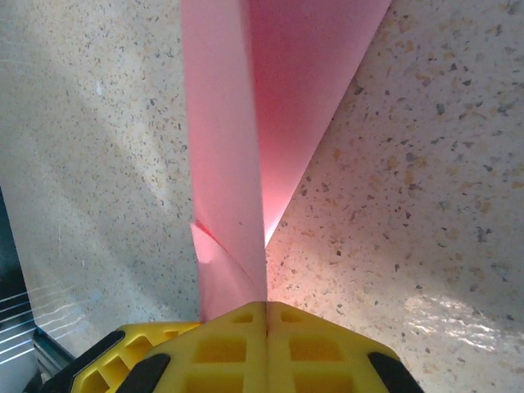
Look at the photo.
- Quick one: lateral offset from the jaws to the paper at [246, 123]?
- Left 0.3 inches
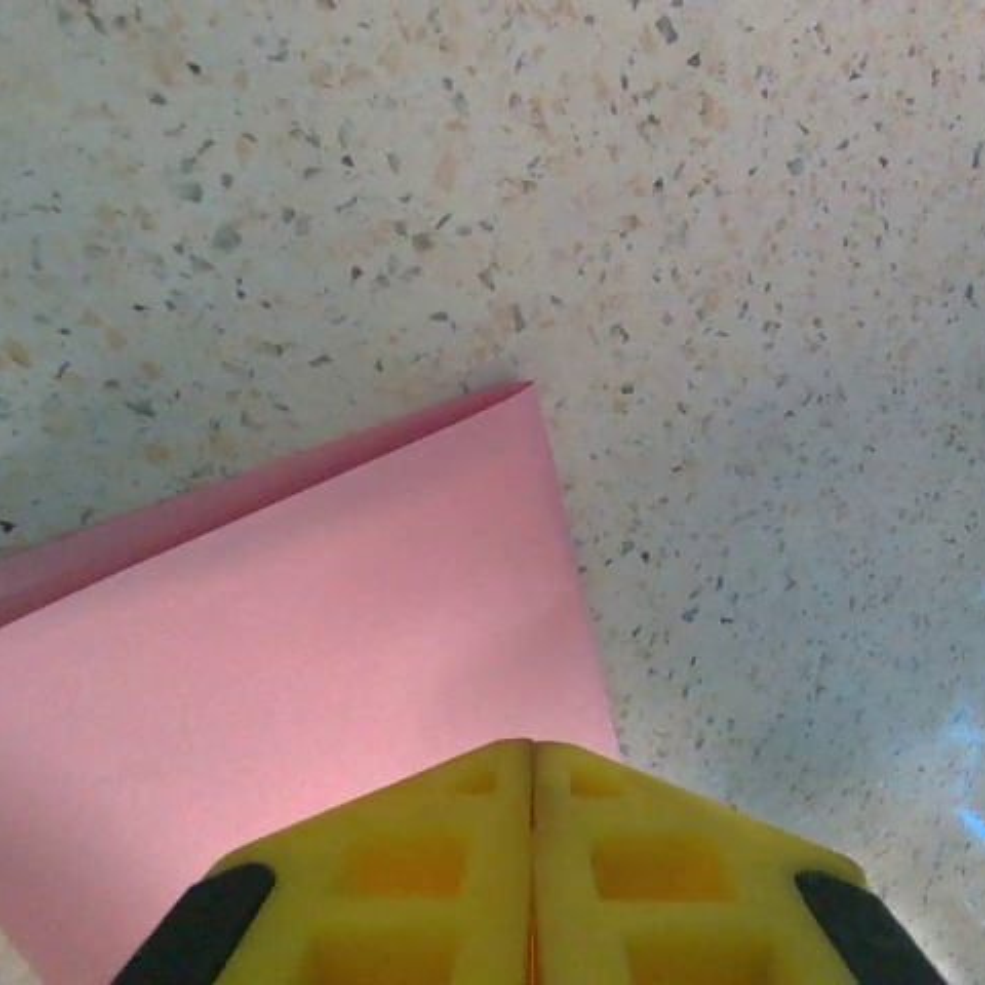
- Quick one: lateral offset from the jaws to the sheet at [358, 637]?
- Left 1.1 inches
